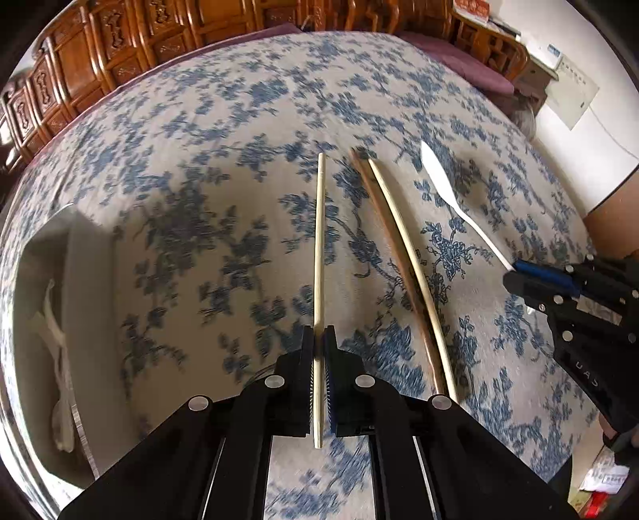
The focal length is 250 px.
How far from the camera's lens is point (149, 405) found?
0.12m

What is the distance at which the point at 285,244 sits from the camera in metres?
0.16

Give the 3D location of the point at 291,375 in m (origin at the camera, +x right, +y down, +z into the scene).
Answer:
(-0.010, 0.038, 0.086)

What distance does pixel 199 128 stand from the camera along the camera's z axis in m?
0.21

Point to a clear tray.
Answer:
[76,320]

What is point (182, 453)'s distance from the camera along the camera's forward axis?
0.04 metres

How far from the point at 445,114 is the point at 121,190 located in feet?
1.23

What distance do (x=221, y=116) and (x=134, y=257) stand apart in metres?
0.17

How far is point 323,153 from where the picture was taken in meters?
0.19

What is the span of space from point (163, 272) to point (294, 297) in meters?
0.10

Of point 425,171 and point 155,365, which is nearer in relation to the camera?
point 155,365

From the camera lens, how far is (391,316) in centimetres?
14.4

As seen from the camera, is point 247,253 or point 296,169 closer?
point 247,253

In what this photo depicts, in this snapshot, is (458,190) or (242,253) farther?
(458,190)

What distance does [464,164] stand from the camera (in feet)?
0.64

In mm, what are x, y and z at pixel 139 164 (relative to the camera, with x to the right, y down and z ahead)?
(-191, -114, 191)

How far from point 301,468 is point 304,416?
0.08 meters

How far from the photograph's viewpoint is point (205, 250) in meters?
0.16
